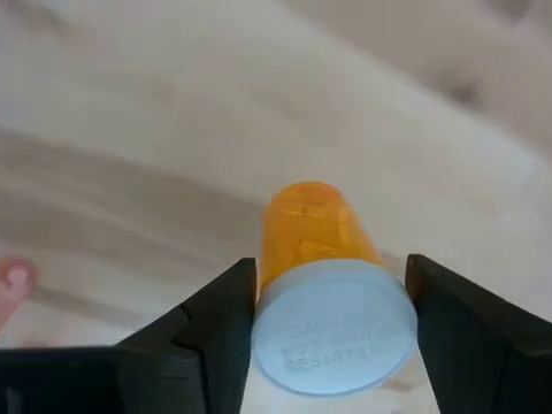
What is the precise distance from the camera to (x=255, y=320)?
9.3 centimetres

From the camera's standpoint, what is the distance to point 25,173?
7.15 inches

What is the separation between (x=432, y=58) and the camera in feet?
0.580

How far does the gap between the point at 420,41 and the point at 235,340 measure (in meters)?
0.161

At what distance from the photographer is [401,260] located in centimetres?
22.3

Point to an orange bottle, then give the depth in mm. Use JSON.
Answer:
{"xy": [313, 224], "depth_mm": 117}

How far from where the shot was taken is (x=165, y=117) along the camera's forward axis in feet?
0.581

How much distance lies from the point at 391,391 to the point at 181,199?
21.1 cm

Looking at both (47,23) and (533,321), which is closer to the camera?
(533,321)

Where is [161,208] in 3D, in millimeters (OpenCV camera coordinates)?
(-59, 1, 196)

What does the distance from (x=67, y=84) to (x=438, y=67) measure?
0.566ft

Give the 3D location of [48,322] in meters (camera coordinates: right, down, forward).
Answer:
(-0.130, 0.067, 0.218)

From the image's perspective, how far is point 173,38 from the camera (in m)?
0.164

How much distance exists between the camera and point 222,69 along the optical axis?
0.560 ft

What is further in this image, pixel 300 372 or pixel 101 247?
pixel 101 247

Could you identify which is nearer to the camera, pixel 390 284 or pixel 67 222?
pixel 390 284

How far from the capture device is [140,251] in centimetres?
20.5
